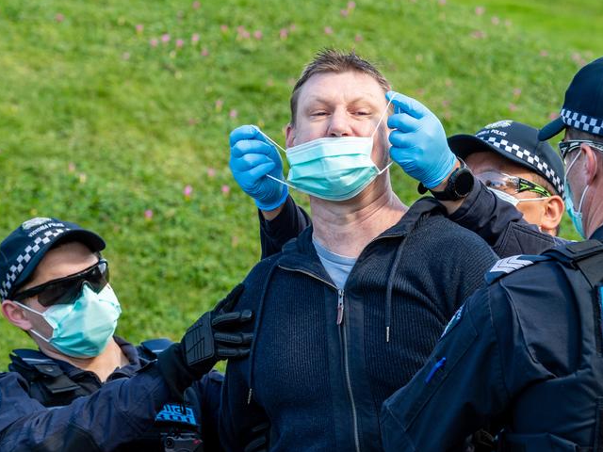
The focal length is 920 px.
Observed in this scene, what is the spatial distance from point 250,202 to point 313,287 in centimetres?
597

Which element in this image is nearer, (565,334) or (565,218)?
(565,334)

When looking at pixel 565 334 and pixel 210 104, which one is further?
pixel 210 104

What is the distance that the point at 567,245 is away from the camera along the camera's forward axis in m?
2.42

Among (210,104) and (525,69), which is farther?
(525,69)

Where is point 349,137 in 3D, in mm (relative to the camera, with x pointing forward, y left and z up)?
(3361, -174, 323)

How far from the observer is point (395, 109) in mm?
3404

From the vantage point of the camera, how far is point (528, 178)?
14.6ft

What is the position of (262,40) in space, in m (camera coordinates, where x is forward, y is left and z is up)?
(12.32, 0.53, 2.50)

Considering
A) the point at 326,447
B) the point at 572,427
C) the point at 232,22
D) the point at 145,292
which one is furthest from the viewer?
the point at 232,22

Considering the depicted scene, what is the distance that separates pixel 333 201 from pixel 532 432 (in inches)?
51.3

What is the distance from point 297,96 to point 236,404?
1.22 meters

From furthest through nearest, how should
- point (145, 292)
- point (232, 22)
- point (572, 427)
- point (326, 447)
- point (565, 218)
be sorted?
1. point (232, 22)
2. point (565, 218)
3. point (145, 292)
4. point (326, 447)
5. point (572, 427)

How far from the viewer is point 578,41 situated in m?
16.1

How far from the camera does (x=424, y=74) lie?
39.9ft

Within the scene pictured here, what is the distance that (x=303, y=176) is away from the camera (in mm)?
3385

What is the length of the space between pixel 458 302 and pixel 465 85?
9.43 meters

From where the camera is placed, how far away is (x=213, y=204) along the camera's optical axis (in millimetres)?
9060

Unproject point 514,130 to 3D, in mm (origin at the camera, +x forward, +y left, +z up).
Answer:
(4509, -1049, 470)

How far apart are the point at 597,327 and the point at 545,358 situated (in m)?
0.15

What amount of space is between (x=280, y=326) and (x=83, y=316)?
1.56 m

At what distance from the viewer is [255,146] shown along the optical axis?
148 inches

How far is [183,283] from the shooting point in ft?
26.3
